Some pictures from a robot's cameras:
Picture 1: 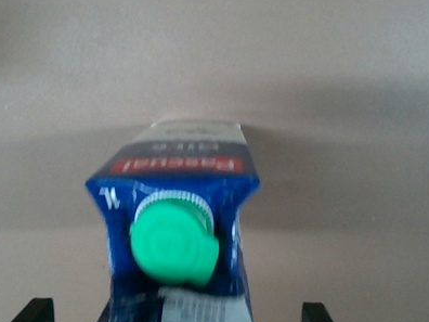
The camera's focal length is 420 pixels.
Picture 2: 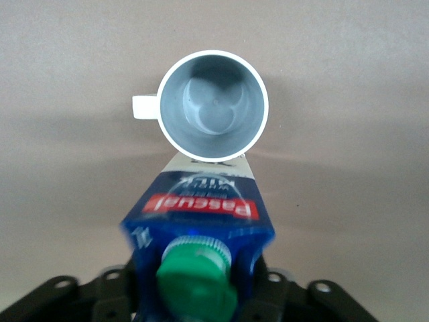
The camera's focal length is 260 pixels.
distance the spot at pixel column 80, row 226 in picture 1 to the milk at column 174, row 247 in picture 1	23.6 cm
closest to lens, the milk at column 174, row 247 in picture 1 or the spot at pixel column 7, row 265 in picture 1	the milk at column 174, row 247 in picture 1
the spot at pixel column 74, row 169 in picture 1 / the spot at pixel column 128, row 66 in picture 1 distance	9.9 cm
